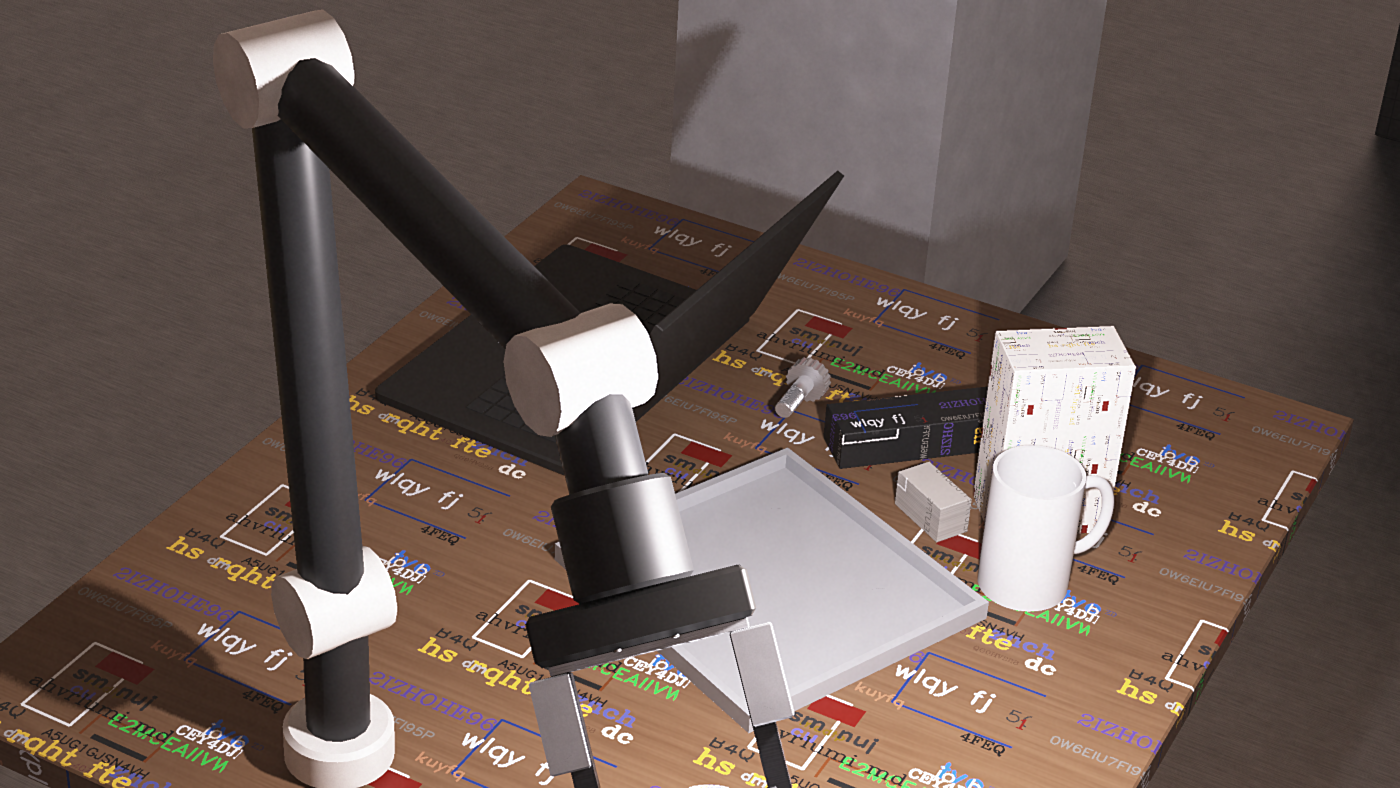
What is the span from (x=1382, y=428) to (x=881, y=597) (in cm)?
167.8

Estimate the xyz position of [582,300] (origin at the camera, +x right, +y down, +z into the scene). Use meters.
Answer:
(-0.109, -0.087, 2.390)

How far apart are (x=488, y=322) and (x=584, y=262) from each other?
960 millimetres

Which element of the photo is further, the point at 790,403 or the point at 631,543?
the point at 790,403

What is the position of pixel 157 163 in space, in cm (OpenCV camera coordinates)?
(-83.9, -35.6, 396.6)

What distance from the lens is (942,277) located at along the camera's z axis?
10.969 ft

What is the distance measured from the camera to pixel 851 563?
6.873 feet

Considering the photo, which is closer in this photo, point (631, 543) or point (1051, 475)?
point (631, 543)

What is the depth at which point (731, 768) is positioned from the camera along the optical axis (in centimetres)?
188.9

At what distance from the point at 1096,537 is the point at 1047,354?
0.16 m

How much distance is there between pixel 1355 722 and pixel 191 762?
64.06 inches

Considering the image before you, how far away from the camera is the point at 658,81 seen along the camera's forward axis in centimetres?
428.1

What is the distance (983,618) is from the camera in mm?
2047

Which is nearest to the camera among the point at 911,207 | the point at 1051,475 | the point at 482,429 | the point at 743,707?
the point at 743,707

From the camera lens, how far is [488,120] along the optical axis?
4.14 metres

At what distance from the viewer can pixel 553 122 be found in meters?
4.14

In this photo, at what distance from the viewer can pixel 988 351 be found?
7.795 feet
